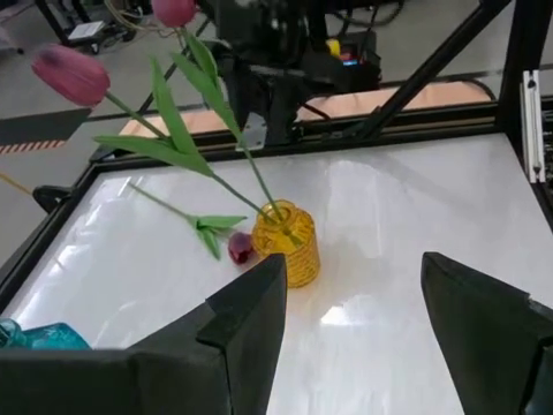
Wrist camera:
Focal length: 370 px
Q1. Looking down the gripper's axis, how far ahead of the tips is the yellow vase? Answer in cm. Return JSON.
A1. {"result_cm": 27.7}

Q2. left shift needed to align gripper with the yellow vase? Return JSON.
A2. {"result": true}

